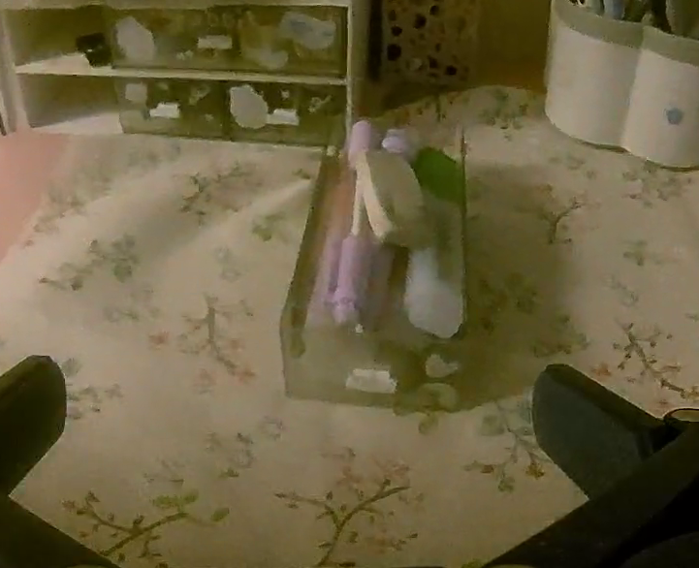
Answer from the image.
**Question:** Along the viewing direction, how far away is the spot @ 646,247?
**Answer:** about 38.1 centimetres

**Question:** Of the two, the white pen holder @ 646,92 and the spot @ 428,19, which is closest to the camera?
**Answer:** the white pen holder

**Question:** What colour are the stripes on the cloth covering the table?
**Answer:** It has a floral branch pattern, not stripes.

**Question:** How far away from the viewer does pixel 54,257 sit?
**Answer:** about 36.1 centimetres

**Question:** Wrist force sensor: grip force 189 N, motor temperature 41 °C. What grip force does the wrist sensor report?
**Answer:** The wrist sensor reports a grip force of 189 N.

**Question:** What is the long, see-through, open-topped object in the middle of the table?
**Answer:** A clear plastic drawer or tray.

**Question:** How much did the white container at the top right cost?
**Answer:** Can't tell from the photo.

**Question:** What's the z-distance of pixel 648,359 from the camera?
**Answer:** about 32.2 centimetres

